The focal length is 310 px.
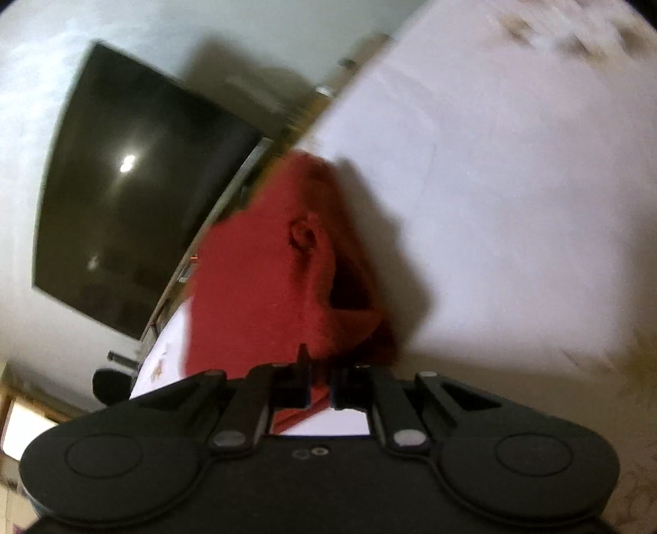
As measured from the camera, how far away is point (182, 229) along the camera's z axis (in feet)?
3.221

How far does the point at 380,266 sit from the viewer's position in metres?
0.177

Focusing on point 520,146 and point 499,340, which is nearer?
point 499,340

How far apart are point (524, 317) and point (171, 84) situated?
95.3 centimetres

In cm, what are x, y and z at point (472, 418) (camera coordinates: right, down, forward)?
(3.5, 3.2, 6.0)

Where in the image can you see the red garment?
(263, 288)

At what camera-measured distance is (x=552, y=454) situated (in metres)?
0.042

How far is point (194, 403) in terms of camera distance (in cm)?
6.9

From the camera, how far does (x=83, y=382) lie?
1914mm

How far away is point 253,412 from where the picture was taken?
0.068 metres

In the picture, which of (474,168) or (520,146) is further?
(474,168)

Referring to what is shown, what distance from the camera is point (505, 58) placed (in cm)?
16.3

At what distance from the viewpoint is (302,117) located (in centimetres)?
88.8

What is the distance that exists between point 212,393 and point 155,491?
0.134 ft

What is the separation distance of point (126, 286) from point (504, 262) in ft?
4.428

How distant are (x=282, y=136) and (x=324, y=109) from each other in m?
0.220

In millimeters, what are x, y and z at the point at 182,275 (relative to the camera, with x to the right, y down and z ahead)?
(-562, -23, 1116)
